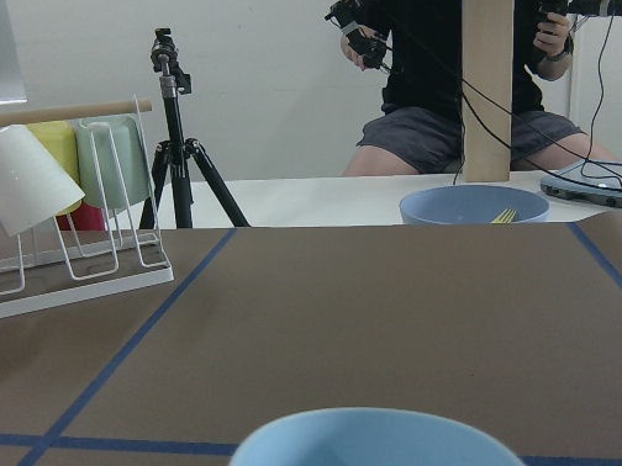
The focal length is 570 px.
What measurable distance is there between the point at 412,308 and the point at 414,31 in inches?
44.79

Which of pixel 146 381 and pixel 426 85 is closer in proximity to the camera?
pixel 146 381

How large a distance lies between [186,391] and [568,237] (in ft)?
1.411

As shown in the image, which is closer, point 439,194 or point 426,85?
point 439,194

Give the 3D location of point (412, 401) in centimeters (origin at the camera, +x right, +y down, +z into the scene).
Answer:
(6.4, 10.6, 36.0)

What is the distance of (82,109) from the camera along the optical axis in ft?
1.818

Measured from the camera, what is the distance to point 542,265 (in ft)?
1.778

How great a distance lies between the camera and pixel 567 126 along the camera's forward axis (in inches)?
56.38

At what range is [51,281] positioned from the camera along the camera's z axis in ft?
1.927

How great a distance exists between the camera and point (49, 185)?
1.667 feet

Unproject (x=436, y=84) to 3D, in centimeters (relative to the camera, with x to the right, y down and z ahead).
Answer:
(32.6, -38.7, 147.9)

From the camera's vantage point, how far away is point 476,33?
115.3cm

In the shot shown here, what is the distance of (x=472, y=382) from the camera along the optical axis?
0.373 metres

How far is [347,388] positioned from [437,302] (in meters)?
0.143

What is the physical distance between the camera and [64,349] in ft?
1.506

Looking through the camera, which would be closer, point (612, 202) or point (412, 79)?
point (612, 202)

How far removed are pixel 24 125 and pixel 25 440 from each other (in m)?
0.304

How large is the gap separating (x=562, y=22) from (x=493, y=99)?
32.3cm

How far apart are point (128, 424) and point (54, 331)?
0.553ft

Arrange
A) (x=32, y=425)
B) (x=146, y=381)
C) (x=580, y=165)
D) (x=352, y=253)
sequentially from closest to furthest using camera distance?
1. (x=32, y=425)
2. (x=146, y=381)
3. (x=352, y=253)
4. (x=580, y=165)

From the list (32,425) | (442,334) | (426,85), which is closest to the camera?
(32,425)

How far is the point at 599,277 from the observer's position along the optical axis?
0.509 m

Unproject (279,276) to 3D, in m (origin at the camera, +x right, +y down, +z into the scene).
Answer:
(-0.031, 0.043, 0.564)
